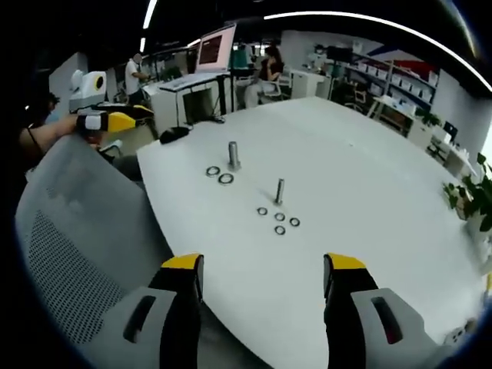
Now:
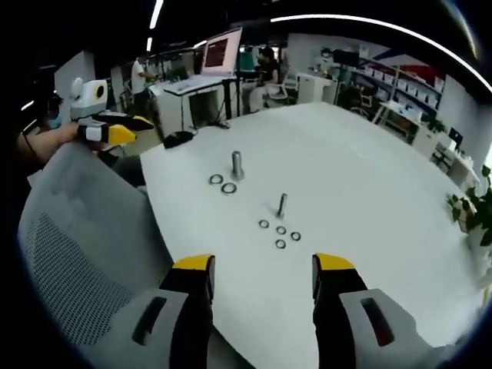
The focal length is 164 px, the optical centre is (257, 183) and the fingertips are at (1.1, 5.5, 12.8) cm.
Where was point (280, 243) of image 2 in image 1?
[279, 229]
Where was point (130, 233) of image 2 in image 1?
[128, 227]
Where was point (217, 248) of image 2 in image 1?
[214, 240]
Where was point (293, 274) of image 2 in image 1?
[293, 261]
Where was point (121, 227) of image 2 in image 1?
[119, 221]
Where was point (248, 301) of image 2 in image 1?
[248, 292]
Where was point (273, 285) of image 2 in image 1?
[273, 272]
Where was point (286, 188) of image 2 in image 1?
[283, 175]
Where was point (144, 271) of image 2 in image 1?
[143, 267]
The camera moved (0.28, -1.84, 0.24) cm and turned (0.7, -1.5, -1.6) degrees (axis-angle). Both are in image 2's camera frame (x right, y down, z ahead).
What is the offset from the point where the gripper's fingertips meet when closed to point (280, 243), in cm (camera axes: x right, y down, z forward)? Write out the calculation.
Match in image 1: (279, 229)
Lens distortion: too large to triangulate
Estimated depth ≈ 26.6 cm
Right of the camera ≈ 3.8 cm
Down from the camera ≈ 10.2 cm
Offset = (right, down, depth) − fingertips = (3.8, 10.2, 26.6) − (1.1, 5.5, 12.8) = (2.7, 4.7, 13.8) cm
Would the fingertips close on that exact spot? no
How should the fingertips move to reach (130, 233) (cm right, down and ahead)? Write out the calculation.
Match in image 1: (128, 227)
Lens distortion: too large to triangulate
Estimated depth ≈ 21.7 cm
Right of the camera ≈ -22.9 cm
Down from the camera ≈ 8.9 cm
Offset = (right, down, depth) − fingertips = (-22.9, 8.9, 21.7) − (1.1, 5.5, 12.8) = (-24.0, 3.4, 8.9) cm
Would the fingertips close on that exact spot? no
